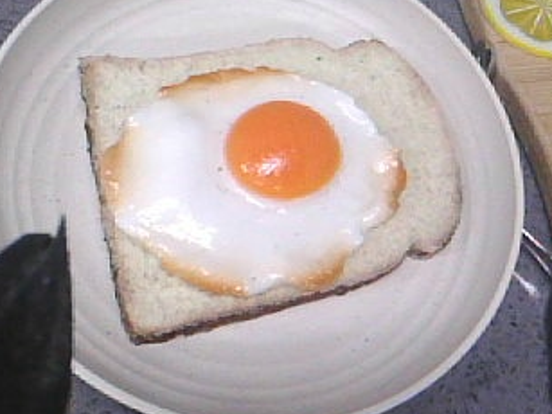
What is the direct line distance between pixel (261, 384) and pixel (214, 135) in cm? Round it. 9cm
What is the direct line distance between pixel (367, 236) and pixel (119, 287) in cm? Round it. 9cm
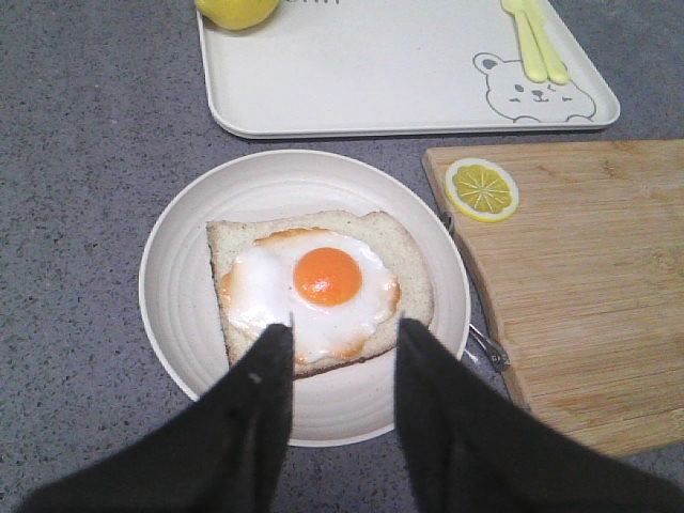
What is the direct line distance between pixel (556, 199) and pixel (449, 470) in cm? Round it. 37cm
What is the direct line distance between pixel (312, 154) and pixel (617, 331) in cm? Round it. 24cm
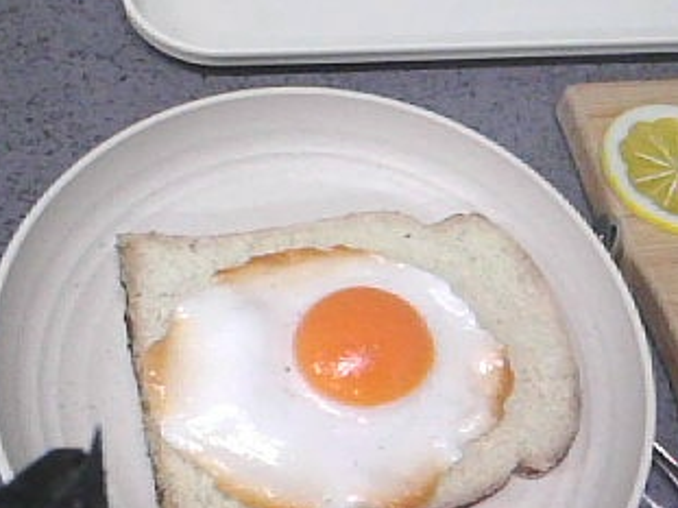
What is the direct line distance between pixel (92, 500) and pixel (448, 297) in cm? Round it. 24cm
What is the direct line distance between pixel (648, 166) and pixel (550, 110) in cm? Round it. 5cm
